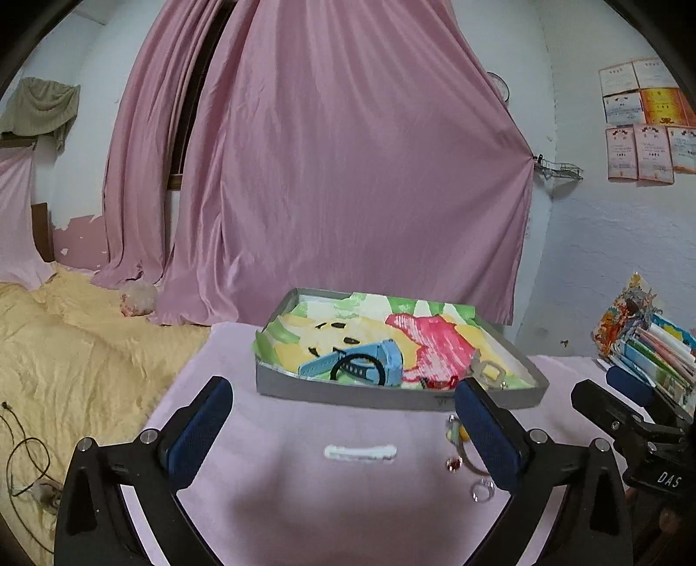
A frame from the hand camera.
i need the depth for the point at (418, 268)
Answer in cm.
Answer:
108.5 cm.
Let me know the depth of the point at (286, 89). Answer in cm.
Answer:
80.9 cm.
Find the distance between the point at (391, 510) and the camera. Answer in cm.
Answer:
14.2 cm.
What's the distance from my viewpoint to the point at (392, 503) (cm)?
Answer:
14.8 cm.
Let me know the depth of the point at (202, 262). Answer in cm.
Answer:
85.1 cm.
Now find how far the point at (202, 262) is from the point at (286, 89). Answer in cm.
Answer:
76.9 cm.
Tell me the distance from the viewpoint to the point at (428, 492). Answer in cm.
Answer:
15.8 cm.
